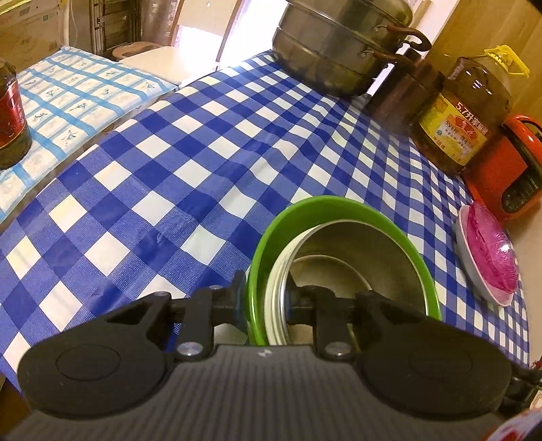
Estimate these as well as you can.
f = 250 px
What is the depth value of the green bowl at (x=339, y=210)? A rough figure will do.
Around 17 cm.
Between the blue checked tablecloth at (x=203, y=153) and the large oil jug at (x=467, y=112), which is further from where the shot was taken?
The large oil jug, I'd say.
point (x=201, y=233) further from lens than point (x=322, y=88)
No.
